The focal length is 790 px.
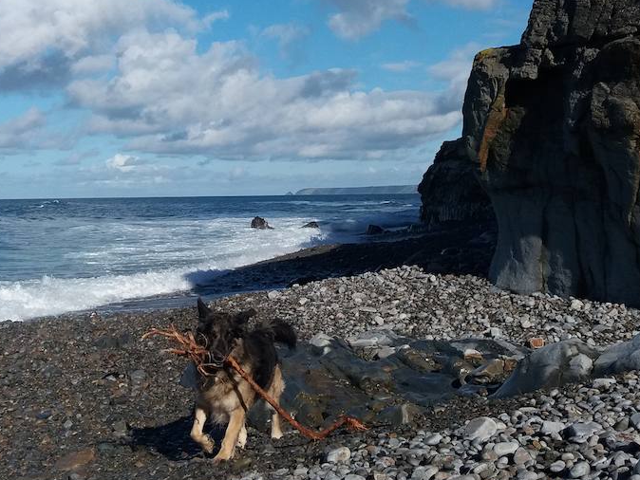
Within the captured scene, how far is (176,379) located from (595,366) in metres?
6.68

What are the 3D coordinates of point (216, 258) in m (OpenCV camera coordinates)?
(-5.28, 0.93, 39.53)

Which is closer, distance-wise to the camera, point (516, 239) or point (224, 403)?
point (224, 403)

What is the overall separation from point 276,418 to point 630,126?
36.3 feet

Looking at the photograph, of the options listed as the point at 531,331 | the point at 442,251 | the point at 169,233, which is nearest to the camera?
the point at 531,331

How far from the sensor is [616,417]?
7701 millimetres

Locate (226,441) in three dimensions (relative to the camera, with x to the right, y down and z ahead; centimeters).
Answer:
(-107, 226, 892)

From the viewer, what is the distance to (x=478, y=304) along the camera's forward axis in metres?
18.7

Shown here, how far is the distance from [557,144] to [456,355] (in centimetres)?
795

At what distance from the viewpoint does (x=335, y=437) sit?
9232mm

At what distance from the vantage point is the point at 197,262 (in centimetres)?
3744

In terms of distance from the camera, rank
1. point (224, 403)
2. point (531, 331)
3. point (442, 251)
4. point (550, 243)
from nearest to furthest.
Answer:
point (224, 403) → point (531, 331) → point (550, 243) → point (442, 251)

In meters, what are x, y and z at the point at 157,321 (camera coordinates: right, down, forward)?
(-3.77, 1.87, 18.02)

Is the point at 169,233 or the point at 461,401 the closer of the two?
the point at 461,401

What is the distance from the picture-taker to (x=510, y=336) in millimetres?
15951

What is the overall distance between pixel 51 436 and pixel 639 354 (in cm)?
772

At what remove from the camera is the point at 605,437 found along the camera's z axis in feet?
23.4

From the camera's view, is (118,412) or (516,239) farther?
(516,239)

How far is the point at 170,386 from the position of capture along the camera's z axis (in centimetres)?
1305

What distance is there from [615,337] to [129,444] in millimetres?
9623

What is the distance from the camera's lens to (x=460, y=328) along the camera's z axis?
16787 mm

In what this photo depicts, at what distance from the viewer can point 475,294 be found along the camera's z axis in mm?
19807

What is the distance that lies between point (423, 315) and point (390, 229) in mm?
43175
